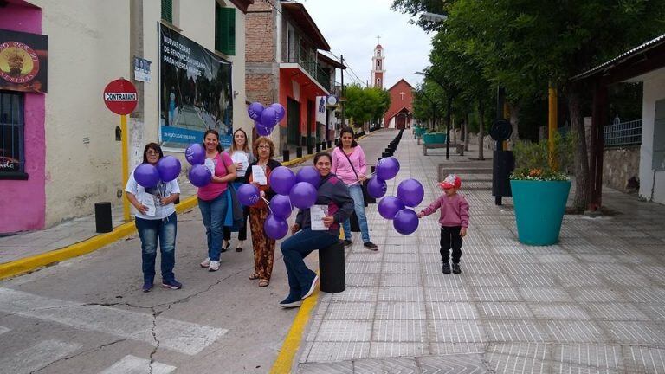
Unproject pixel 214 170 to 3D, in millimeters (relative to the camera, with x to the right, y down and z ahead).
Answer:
(-1469, -199, 6938)

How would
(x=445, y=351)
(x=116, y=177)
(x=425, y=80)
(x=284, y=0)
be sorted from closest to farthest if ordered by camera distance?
(x=445, y=351)
(x=116, y=177)
(x=284, y=0)
(x=425, y=80)

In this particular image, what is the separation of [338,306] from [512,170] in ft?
22.6

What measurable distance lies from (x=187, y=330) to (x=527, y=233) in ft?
16.0

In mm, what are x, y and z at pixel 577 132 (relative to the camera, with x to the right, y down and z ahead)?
(4441, -983, 10133)

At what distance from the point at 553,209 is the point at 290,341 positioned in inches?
180

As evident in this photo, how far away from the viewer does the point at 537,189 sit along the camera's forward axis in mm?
7500

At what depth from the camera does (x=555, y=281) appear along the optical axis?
19.6 feet

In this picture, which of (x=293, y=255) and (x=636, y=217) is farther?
(x=636, y=217)

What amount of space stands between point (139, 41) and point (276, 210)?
6.09 meters

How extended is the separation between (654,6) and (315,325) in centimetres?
780

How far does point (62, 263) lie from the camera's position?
766 cm

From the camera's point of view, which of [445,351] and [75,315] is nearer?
[445,351]

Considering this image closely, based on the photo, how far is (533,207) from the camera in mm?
7551

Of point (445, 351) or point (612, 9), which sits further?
point (612, 9)

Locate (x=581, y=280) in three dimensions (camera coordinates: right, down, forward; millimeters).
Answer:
(2664, 1005, 5973)

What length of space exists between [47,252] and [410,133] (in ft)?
238

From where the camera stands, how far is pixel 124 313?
5.51 m

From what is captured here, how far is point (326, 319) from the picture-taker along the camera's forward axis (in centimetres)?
498

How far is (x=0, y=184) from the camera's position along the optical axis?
9117mm

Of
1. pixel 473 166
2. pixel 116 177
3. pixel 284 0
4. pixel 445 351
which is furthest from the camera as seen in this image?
pixel 284 0

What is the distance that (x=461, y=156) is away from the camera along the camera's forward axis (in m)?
27.6

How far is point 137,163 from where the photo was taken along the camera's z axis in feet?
33.3
